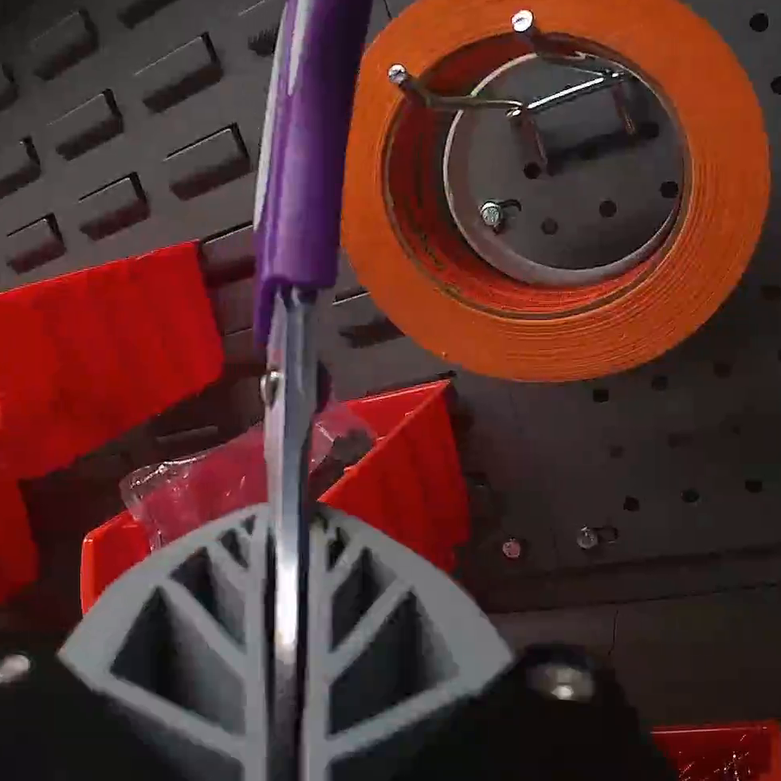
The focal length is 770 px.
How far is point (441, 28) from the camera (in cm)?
20.8
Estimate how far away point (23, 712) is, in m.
0.073
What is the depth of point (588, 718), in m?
0.069
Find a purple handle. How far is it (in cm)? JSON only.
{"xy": [321, 44], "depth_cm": 12.2}
